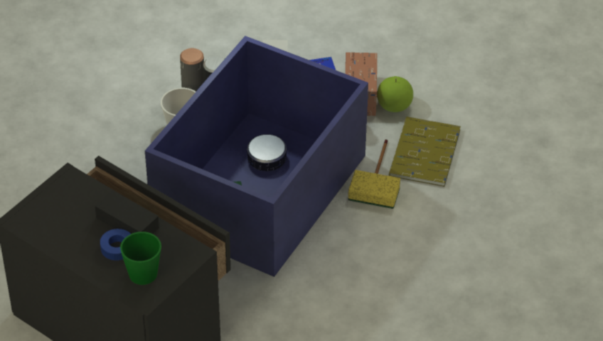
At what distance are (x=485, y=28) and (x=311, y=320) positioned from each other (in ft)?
3.196

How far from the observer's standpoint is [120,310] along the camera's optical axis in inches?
132.45

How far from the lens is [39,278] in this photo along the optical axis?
349.8cm

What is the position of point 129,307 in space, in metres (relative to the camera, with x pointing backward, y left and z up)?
(-3.336, 0.315, -0.251)

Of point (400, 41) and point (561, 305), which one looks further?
point (400, 41)

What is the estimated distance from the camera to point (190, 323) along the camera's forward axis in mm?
3476

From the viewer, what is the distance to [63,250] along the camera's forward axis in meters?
3.429

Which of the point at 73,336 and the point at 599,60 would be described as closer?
the point at 73,336

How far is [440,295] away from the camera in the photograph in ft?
12.168

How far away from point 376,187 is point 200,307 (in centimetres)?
57.2

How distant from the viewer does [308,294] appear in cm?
371.0

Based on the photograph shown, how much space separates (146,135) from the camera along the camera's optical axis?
4027mm

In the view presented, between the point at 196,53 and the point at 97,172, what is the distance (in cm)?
49.7

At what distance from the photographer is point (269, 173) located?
155.22 inches

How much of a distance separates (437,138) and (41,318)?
3.207 feet

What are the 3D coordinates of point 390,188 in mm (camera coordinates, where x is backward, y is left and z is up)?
(-3872, -188, -38)

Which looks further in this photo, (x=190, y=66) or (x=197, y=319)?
(x=190, y=66)
